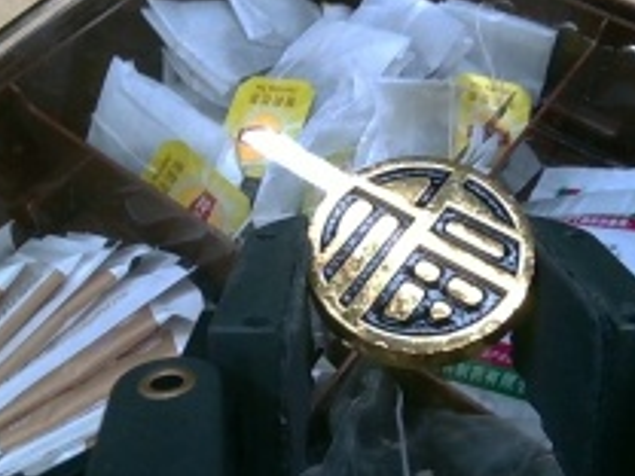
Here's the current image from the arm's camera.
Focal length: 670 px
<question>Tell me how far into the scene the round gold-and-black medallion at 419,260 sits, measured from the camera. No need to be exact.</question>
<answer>about 87 mm</answer>
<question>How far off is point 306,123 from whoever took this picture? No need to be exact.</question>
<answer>about 185 mm</answer>
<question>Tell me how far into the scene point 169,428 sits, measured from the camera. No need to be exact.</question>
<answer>about 61 mm</answer>
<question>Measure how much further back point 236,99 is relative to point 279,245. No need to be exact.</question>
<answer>about 111 mm</answer>
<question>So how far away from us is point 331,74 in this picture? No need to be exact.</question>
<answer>about 191 mm</answer>
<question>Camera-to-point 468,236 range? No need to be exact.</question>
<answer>about 88 mm</answer>
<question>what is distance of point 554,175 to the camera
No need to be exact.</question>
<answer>about 217 mm</answer>
